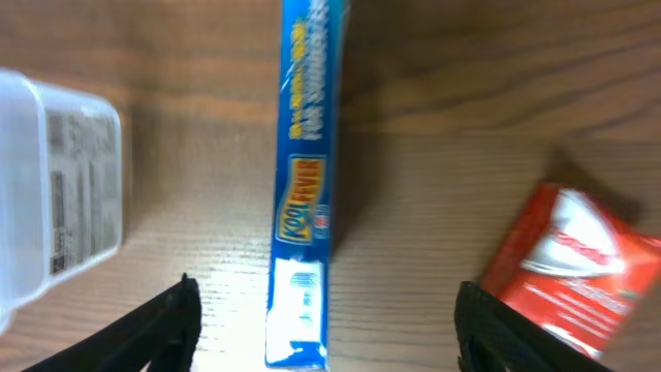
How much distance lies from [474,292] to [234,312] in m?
0.201

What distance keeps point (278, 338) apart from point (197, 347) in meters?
0.151

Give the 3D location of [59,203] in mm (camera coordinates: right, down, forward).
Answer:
(-143, 10, 177)

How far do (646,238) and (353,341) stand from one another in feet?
0.605

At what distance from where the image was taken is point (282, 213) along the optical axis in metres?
0.128

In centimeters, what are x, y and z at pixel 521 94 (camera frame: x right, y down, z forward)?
(12.2, -5.7, 21.0)

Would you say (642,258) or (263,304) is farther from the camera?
(263,304)

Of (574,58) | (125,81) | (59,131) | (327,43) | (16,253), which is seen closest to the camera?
(327,43)

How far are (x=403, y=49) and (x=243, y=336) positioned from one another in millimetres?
229

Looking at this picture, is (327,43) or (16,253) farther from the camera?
(16,253)

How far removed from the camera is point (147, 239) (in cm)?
24.4

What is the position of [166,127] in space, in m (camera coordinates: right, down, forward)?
(-0.113, -0.040, 0.234)

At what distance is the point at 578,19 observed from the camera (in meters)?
0.203

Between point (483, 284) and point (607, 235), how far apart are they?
7.4 cm

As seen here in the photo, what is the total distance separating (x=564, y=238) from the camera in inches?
7.39

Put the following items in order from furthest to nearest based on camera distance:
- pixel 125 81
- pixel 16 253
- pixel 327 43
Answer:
pixel 125 81 → pixel 16 253 → pixel 327 43

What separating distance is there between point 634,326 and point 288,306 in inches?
9.29

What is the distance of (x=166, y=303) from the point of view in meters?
0.078

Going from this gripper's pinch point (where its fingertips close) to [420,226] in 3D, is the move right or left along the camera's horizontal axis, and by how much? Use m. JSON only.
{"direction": "right", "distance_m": 0.063}

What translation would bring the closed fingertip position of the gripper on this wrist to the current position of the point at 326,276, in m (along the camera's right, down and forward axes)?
(0.000, 0.002, 0.038)

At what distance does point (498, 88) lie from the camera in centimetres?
21.1

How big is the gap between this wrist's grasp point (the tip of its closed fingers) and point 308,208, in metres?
0.042

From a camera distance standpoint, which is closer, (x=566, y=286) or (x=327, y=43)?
(x=327, y=43)

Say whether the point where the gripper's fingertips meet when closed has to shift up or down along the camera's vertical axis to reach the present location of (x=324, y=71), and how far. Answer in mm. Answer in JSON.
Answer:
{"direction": "up", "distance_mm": 76}

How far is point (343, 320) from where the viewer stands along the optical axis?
23.6 centimetres

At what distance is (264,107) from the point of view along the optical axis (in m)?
0.227

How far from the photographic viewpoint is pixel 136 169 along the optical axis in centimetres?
23.9
